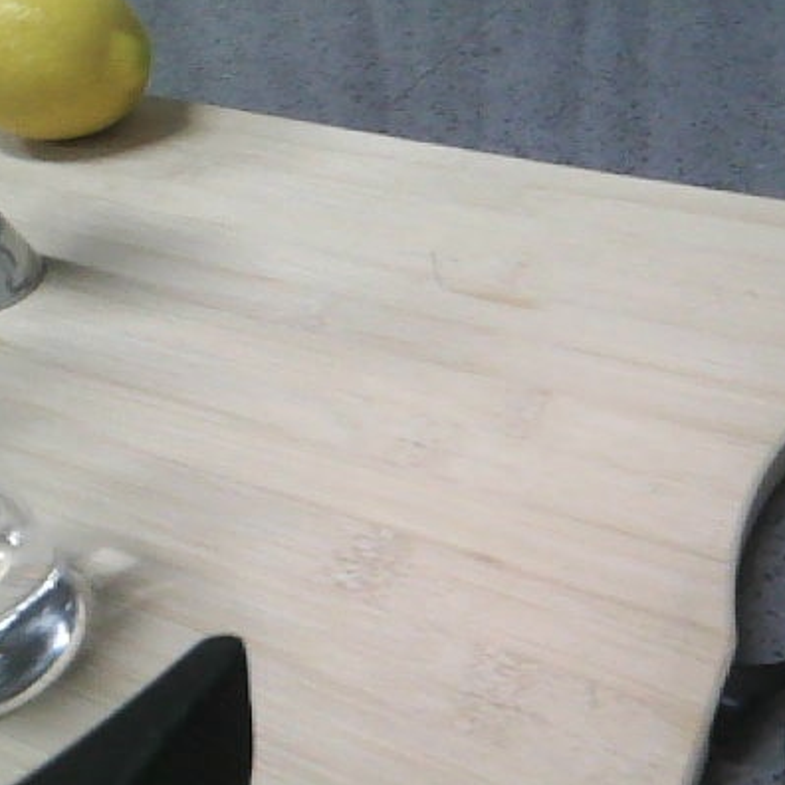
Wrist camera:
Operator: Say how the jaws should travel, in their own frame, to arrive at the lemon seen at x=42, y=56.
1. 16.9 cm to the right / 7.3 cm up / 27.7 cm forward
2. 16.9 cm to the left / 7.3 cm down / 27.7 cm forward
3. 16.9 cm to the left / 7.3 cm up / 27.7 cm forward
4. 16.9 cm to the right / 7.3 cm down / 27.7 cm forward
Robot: 3
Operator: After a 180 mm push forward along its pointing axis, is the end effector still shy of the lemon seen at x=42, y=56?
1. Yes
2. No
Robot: 1
